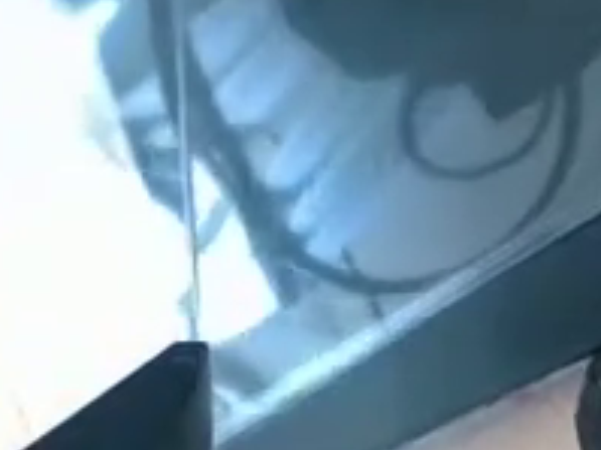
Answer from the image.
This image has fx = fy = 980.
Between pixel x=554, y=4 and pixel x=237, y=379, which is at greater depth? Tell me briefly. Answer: Pixel x=237, y=379, I'd say.
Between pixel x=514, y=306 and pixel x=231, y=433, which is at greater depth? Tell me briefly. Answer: Pixel x=231, y=433, I'd say.
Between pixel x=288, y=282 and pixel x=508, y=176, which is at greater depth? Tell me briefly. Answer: Pixel x=288, y=282, I'd say.
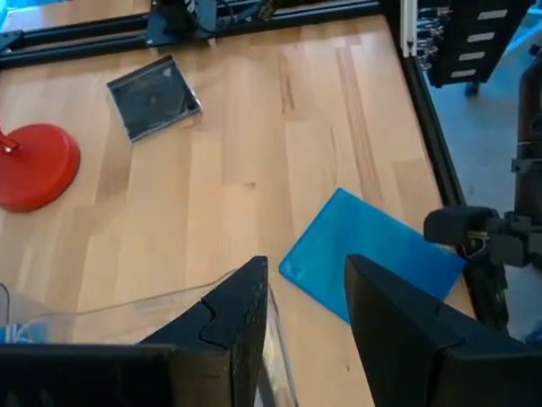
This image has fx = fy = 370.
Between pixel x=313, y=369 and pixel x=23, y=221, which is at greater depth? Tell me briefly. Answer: Pixel x=23, y=221, I'd say.
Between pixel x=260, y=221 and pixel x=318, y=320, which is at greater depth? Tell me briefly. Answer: Pixel x=260, y=221, I'd say.
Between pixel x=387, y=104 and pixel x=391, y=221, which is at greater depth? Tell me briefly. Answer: Pixel x=387, y=104, I'd say.
